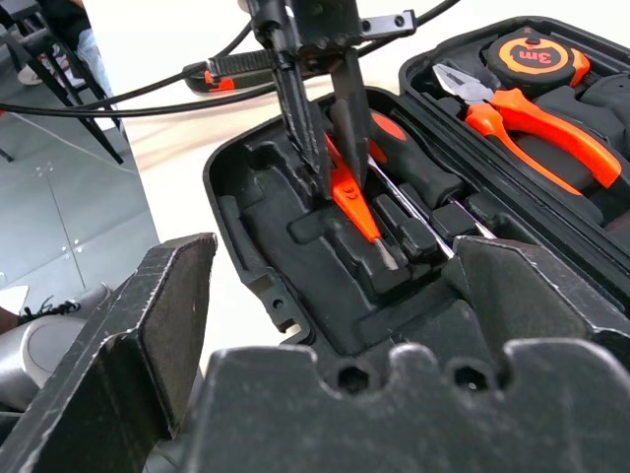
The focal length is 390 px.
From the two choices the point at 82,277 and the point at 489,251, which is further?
the point at 82,277

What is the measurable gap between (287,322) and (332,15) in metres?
0.145

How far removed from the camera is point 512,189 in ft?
0.664

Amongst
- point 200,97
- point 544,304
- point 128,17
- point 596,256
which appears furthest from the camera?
point 128,17

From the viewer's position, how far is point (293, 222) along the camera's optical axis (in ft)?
0.744

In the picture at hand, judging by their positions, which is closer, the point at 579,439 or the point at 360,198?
the point at 579,439

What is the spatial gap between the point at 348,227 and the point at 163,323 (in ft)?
0.493

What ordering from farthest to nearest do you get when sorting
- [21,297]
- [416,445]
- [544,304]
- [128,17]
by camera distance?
[21,297] → [128,17] → [544,304] → [416,445]

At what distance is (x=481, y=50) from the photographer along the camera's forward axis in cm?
27.7

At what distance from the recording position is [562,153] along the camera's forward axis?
0.722 ft

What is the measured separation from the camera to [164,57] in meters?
0.372

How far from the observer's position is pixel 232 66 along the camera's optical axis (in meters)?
0.204

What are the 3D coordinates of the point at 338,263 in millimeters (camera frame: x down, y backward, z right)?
(15, -208, 13)

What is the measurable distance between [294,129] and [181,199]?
9.8cm

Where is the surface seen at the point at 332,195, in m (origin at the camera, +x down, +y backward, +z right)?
(-0.021, -0.216, 0.011)

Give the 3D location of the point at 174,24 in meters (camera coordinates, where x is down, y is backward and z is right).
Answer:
(-0.222, -0.411, -0.146)

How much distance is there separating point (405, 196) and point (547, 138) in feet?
0.298

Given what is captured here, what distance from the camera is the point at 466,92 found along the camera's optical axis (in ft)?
0.814

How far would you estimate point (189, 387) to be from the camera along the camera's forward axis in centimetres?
7.5

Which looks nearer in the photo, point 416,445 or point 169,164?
point 416,445

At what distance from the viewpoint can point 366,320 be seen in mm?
187

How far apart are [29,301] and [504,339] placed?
1.324 metres

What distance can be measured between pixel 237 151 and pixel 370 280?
0.120 metres
